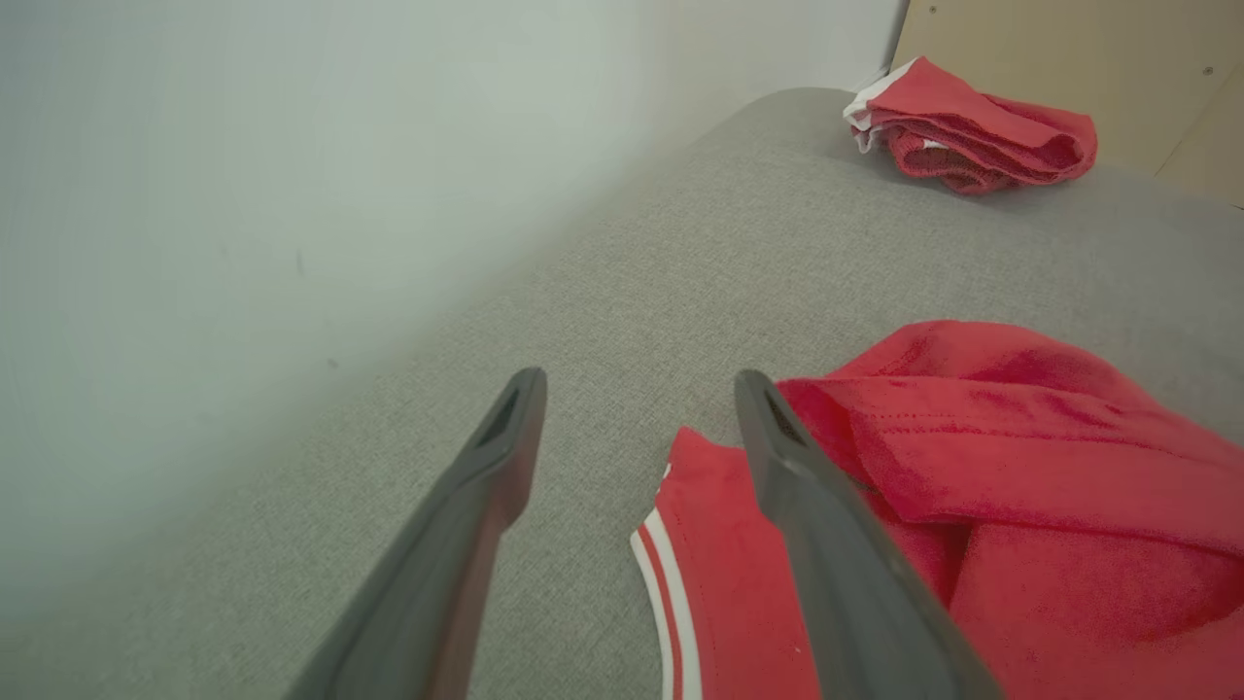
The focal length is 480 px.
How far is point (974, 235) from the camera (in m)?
0.33
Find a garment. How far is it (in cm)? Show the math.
Pixel: (986, 142)
Opposite edges: (857, 95), (1081, 174)
Size in the image = √((1081 − 857)² + (174 − 95)²) = 238 px
Real size ≈ 16.5 cm
Distance = focal length × real size ÷ size in the image = 480 × 16.5 ÷ 238 = 33.3 cm
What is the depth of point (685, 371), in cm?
25.5
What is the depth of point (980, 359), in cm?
18.9
